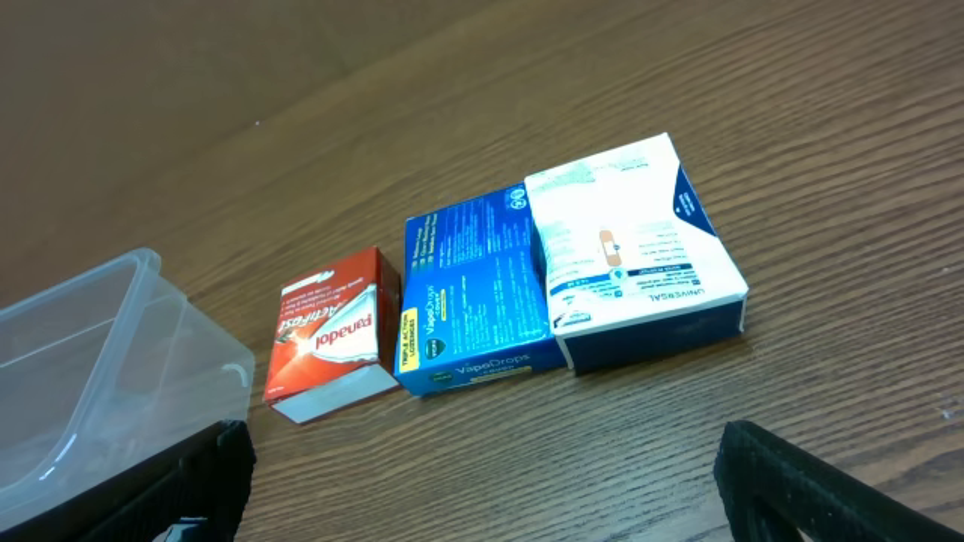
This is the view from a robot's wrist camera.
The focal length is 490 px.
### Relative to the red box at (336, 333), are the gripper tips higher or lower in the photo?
Lower

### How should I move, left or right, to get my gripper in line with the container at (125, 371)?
Left

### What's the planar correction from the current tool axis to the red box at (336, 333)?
8 centimetres to the left, 7 centimetres down

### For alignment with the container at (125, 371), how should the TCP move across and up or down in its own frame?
15 centimetres to the left, 6 centimetres down

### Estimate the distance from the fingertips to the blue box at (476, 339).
13 centimetres

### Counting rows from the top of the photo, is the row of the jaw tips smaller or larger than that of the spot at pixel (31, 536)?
Smaller

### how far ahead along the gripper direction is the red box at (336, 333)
15 centimetres

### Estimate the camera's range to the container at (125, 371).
21 centimetres

